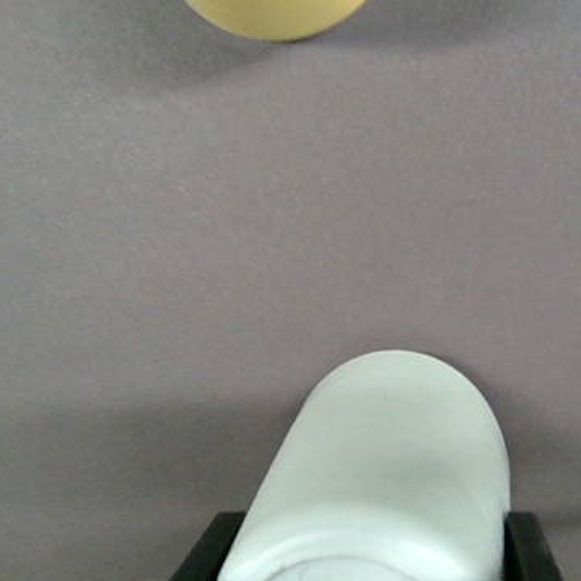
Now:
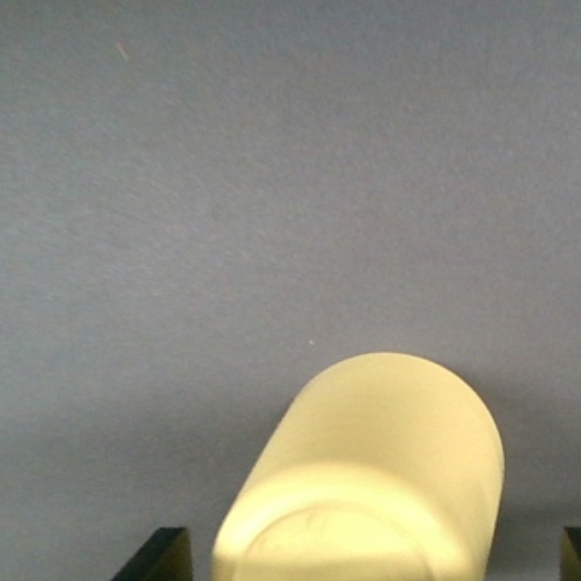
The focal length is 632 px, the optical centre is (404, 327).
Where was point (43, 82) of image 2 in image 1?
out of view
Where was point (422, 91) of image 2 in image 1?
out of view
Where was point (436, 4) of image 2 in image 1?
out of view
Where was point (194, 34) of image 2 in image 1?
out of view
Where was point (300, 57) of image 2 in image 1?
out of view
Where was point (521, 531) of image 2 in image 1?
out of view
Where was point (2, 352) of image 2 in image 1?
out of view
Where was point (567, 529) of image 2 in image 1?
on the gripper
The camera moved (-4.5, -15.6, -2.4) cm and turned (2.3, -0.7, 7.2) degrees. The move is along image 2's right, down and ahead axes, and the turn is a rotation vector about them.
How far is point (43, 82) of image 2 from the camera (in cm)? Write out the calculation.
Same point in image 1: out of view, so can't triangulate
Estimated depth: about 20.2 cm
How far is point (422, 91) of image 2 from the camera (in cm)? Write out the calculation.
Same point in image 1: out of view, so can't triangulate
Estimated depth: about 19.3 cm
